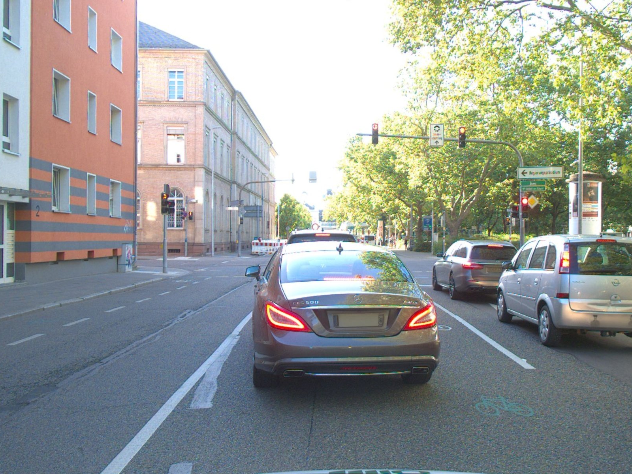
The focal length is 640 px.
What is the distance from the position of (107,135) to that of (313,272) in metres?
19.7

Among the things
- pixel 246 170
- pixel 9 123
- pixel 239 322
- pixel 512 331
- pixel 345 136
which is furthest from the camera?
pixel 345 136

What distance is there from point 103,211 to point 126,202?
2598 mm

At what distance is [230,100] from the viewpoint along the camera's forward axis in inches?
2201

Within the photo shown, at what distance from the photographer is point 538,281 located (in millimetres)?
9752

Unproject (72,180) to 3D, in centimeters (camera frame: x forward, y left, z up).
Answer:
(2095, 785, 174)

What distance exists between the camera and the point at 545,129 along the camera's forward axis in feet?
155

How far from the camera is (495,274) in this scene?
15.2 meters

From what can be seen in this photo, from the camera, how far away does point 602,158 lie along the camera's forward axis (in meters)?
50.2

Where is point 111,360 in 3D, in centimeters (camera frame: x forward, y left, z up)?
(829, 261, -151)

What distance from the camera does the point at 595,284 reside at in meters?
8.74

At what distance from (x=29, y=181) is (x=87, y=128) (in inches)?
178

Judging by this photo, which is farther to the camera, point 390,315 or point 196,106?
point 196,106

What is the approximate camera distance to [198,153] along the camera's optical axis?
44.5 metres

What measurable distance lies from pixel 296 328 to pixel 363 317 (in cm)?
61

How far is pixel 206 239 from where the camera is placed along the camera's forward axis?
45870mm

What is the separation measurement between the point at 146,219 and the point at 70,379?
38.6 metres

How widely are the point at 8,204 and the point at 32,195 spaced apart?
1.17 meters

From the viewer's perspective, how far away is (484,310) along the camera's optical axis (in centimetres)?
1355

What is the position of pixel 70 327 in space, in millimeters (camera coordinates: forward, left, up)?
(11191, 4209, -1485)

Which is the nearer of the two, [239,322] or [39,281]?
[239,322]

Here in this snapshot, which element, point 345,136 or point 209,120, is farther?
point 345,136

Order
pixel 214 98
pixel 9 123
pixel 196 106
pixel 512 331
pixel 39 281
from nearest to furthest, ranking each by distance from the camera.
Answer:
pixel 512 331
pixel 9 123
pixel 39 281
pixel 196 106
pixel 214 98
